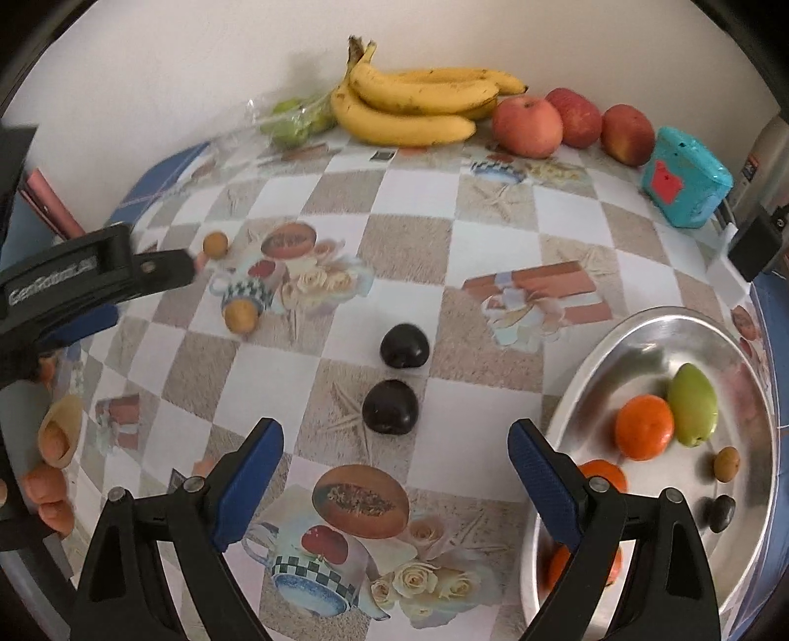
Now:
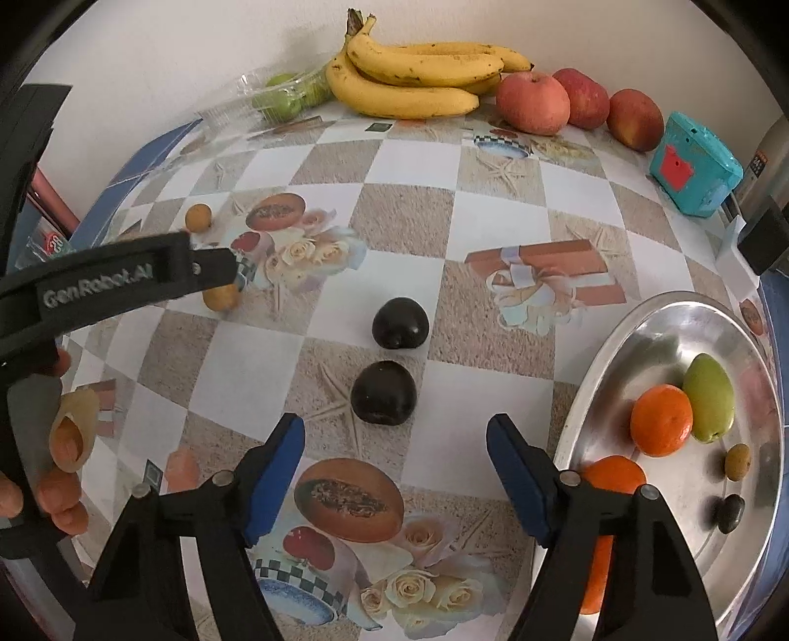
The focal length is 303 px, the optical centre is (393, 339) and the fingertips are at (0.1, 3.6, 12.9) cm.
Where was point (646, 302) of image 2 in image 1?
[631, 318]
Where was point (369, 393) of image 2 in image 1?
[377, 407]
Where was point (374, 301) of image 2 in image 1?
[381, 326]
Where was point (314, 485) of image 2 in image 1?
[330, 489]
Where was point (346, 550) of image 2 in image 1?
[359, 546]
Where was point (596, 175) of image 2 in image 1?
[588, 195]
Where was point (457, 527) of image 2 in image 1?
[456, 524]
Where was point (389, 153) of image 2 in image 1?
[392, 183]
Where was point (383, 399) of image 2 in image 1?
[391, 412]
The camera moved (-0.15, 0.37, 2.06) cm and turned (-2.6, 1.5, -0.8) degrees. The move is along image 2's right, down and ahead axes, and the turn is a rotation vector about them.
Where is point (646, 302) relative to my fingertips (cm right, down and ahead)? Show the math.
Same point in image 1: (631, 318)
Lens distortion: too large to triangulate
Estimated depth ≈ 11.0 cm
Right of the camera ≈ 12.5 cm
Down from the camera ≈ -1.8 cm
Offset = (right, down, depth) − fingertips = (12.5, -1.8, 11.0) − (0.1, 3.6, 12.9) = (12.4, -5.4, -1.9) cm
If I closed now, would that point be between the fingertips? no
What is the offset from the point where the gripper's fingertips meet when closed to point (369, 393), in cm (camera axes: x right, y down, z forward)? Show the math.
Same point in image 1: (377, 407)
Lens distortion: small
Corrected for the turn = (377, 407) rotated by (2.6, -1.5, 0.8) degrees = (368, 393)
Disparity in x = 368 − 369 = -1 px, too small to triangulate
Estimated depth ≈ 12.4 cm
Right of the camera = (x − centre x) × depth ÷ focal length = (369 − 393) × 12.4 ÷ 303 = -1.0 cm
Down from the camera = (y − centre y) × depth ÷ focal length = (393 − 339) × 12.4 ÷ 303 = 2.2 cm
Offset = (right, down, depth) − fingertips = (-1.0, 2.2, 12.4) − (0.1, 3.6, 12.9) = (-1.1, -1.4, -0.5) cm
If I closed now, would that point be between the fingertips? maybe
